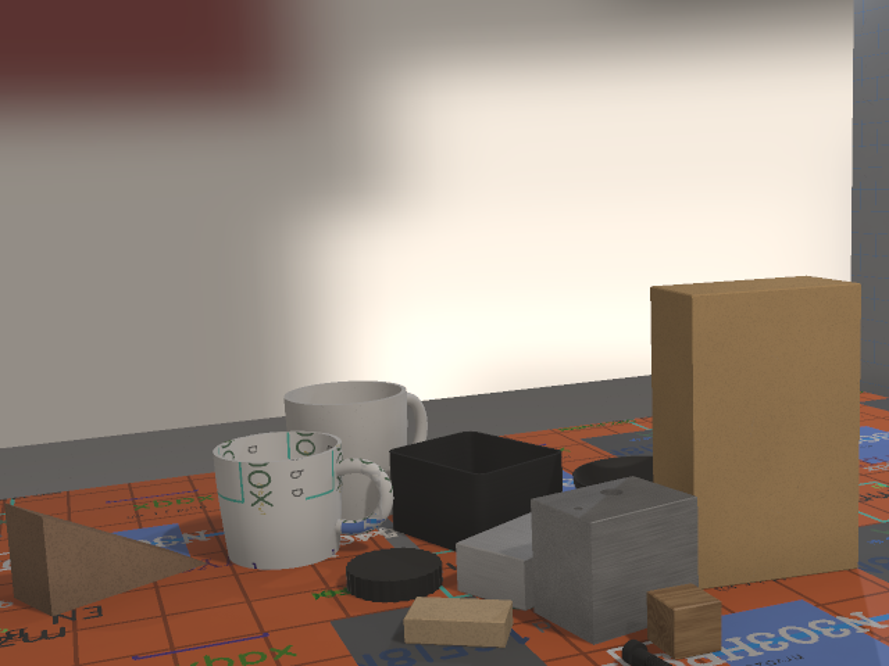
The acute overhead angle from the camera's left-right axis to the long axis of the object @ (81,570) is 47 deg.
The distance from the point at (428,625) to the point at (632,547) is 11.6 centimeters.
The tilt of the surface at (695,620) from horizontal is 90 deg.
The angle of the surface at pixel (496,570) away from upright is 0 deg.
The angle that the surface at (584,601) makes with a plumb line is 0 deg.
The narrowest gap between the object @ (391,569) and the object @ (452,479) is 3.4 centimeters.
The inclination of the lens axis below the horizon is 8 deg.
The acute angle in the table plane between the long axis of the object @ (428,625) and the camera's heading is 78 deg.
